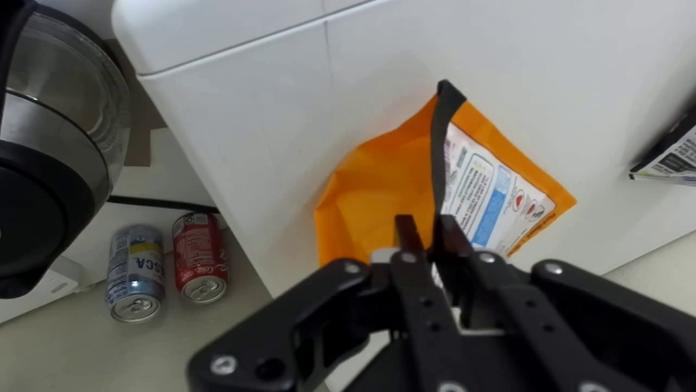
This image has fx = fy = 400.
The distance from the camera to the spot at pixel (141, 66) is 146 millimeters.
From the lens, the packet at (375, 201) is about 181 millimeters away.
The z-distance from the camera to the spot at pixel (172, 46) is 144 millimeters.
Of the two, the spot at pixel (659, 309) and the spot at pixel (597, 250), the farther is the spot at pixel (597, 250).
